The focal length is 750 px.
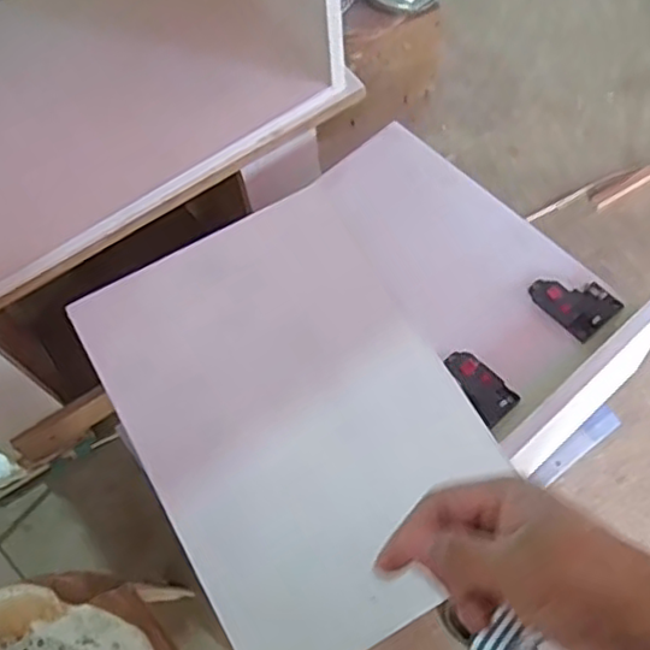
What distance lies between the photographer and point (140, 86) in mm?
895

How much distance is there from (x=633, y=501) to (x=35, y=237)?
0.945 m

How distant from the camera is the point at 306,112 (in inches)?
35.71

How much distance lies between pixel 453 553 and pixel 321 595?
0.558ft

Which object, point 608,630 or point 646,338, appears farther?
point 646,338

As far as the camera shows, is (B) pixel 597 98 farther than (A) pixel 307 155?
Yes

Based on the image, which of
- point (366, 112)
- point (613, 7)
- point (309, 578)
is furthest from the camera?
point (613, 7)

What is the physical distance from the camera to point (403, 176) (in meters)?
0.915

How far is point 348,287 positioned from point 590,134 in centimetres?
118.5

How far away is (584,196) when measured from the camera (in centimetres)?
140.6

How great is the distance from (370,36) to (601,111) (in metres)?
0.518

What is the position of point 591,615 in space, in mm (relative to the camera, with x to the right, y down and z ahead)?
(116, 126, 314)

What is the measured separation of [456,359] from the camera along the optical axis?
0.811 metres

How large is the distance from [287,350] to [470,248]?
0.410 m

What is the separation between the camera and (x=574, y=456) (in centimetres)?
93.3

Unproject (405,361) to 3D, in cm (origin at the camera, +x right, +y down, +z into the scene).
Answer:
(5.8, 2.6, 53.3)

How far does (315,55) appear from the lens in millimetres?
885

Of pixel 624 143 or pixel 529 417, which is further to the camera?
pixel 624 143

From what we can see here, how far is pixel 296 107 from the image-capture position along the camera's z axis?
90.2 centimetres

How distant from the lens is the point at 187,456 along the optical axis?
0.502 m

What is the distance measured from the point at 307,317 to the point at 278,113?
1.464ft

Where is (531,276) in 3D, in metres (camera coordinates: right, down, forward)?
(0.241, -0.057, 0.858)

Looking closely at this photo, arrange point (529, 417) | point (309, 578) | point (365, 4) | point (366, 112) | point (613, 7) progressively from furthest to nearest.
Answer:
point (613, 7)
point (366, 112)
point (365, 4)
point (529, 417)
point (309, 578)
